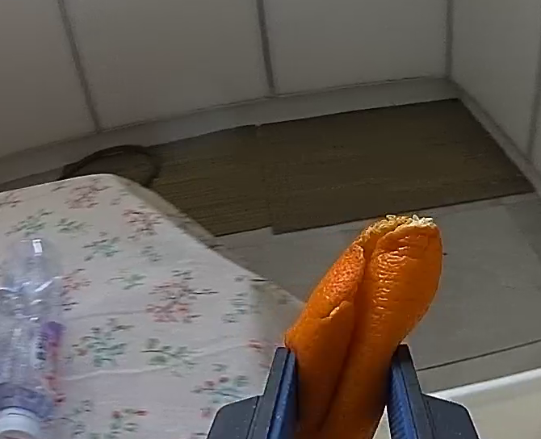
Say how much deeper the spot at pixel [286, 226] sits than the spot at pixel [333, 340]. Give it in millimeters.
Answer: Around 741 millimetres, I think.
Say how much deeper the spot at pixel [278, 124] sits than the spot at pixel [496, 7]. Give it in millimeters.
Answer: Around 379 millimetres, I think.
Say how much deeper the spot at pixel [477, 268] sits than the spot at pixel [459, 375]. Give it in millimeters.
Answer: Around 134 millimetres, I think.
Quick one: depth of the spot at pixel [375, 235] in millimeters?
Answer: The depth is 120 millimetres.
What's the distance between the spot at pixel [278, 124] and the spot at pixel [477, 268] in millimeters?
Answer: approx 591 millimetres
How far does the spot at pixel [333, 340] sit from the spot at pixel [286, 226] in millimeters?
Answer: Around 742 millimetres.
